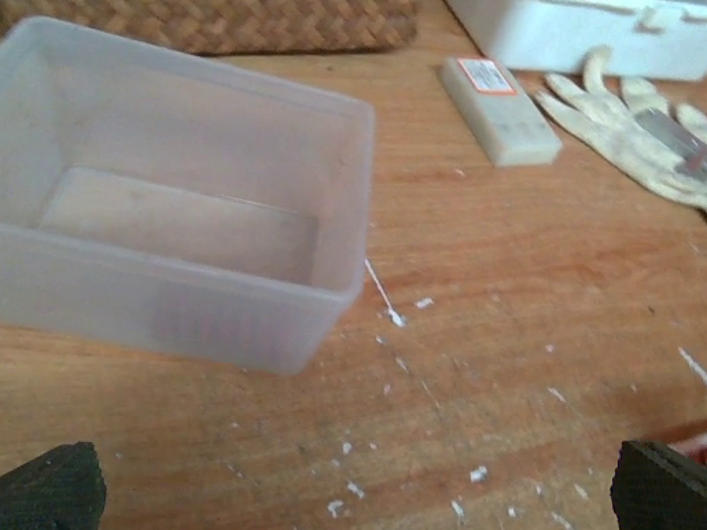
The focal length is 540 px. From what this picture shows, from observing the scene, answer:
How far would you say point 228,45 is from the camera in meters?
0.34

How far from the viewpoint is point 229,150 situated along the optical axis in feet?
0.84

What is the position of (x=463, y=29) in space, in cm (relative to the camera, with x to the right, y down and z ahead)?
(9.4, -20.2, 46.4)

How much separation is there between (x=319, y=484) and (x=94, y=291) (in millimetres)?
107

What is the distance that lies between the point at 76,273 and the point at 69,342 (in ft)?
0.18

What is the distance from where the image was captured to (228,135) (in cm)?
24.9

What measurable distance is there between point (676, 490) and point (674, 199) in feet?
1.19

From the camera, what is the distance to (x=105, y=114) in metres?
0.25

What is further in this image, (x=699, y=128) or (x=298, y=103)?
(x=699, y=128)

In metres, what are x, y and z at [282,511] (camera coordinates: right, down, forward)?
(-0.026, 0.089, 0.191)

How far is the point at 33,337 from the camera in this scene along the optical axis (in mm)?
208

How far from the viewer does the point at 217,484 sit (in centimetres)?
19.1

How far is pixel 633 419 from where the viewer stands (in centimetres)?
25.6

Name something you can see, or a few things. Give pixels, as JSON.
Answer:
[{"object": "clear tub", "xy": [179, 240]}]

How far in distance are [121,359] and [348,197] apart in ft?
0.37

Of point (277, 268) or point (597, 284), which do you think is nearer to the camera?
point (277, 268)

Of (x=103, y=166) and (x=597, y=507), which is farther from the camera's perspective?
(x=103, y=166)

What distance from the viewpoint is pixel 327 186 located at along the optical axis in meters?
0.27
